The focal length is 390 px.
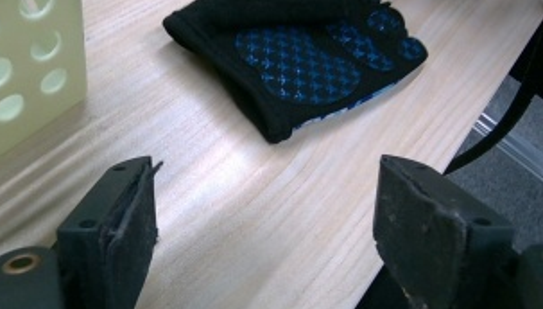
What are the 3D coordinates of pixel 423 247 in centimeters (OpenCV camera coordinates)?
(3.0, 1.8, 8.0)

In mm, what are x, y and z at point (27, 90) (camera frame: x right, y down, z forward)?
(-69, -18, 104)

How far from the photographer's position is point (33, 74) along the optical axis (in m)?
0.10

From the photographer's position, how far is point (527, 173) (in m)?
1.15

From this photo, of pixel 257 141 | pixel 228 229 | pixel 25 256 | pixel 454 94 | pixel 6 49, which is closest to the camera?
pixel 25 256

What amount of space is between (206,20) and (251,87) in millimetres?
33

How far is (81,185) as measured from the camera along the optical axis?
0.12 meters

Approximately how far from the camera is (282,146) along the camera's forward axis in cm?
15.4

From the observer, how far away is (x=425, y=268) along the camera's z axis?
7.9cm

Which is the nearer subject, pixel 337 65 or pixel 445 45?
pixel 337 65

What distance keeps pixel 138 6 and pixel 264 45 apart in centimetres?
5.9

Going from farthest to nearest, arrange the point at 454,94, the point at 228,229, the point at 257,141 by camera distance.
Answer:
the point at 454,94
the point at 257,141
the point at 228,229

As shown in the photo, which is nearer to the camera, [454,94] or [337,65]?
[337,65]

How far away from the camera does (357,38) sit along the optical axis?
0.18 metres

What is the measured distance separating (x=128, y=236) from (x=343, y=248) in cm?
8.8

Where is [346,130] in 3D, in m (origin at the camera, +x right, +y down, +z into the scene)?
(0.031, -0.010, 0.168)

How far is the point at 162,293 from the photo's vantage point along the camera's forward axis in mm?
114

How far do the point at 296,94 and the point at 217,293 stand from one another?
7.9cm

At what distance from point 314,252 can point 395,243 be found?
5.0cm

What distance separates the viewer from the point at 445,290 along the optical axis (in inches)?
2.89

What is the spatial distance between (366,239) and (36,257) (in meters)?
0.11

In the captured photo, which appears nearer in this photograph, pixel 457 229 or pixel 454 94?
pixel 457 229

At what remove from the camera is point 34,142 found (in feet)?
0.40
